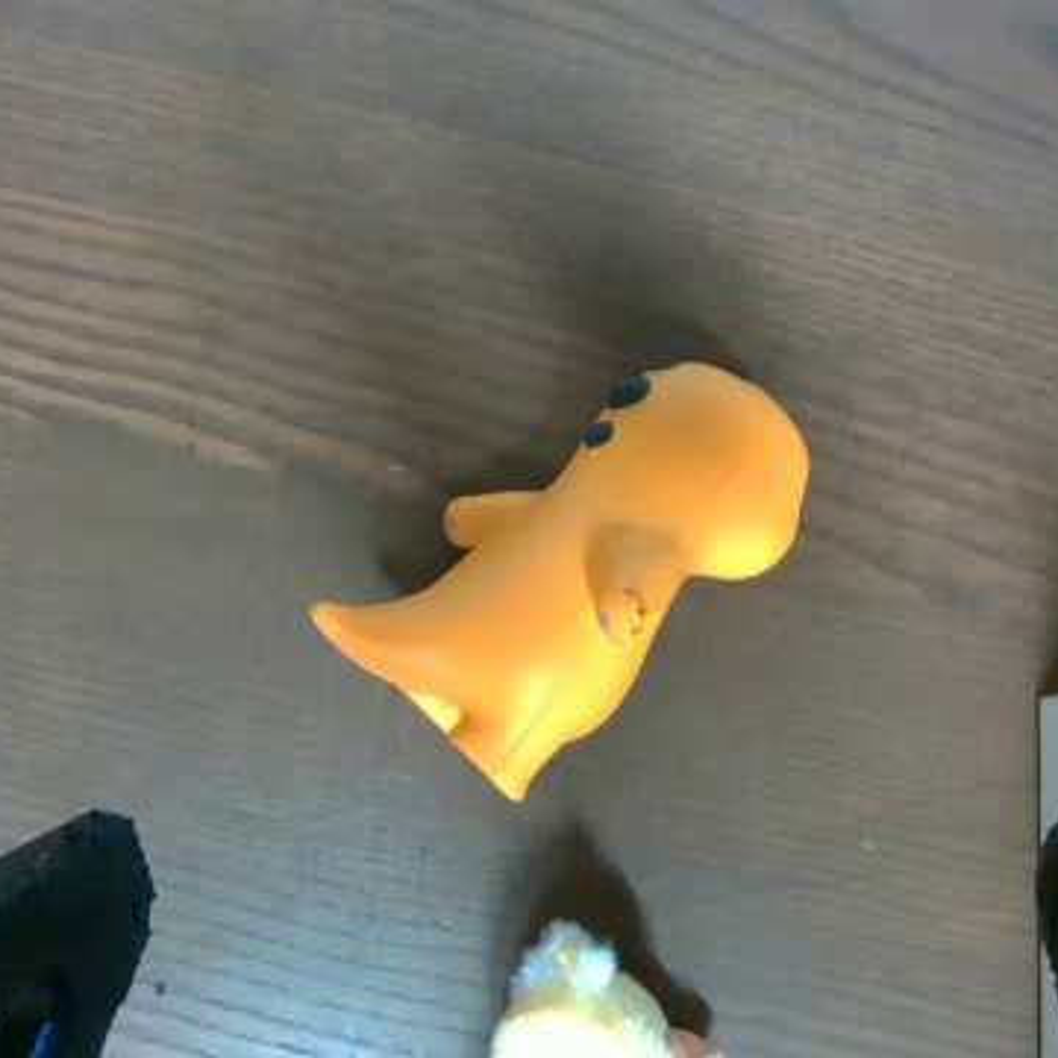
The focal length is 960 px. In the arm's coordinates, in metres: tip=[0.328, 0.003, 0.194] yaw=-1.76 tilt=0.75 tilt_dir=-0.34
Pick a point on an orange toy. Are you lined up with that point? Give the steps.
Orange toy: pixel (506, 648)
Spot straight below the gripper: (487, 828)
Gap right in the image ≈ 0.002 m
Gap up in the image ≈ 0.045 m
Image right, in the arm's axes = (cos(yaw), sin(yaw)) = (cos(-1.76), sin(-1.76)) = (-0.188, -0.982)
Image up, in the arm's axes = (-sin(yaw), cos(yaw)) = (0.982, -0.188)
Move = gap right × image right + gap up × image up = 0.002 × (-0.188, -0.982) + 0.045 × (0.982, -0.188) = (0.044, -0.010) m
Target = tip + move = (0.328, 0.003) + (0.044, -0.010) = (0.372, -0.007) m
Distance to move = √(0.044² + (-0.010)²) = 0.045 m
Lined up (within 0.02 m)? 0.045 ≥ 0.02, so no
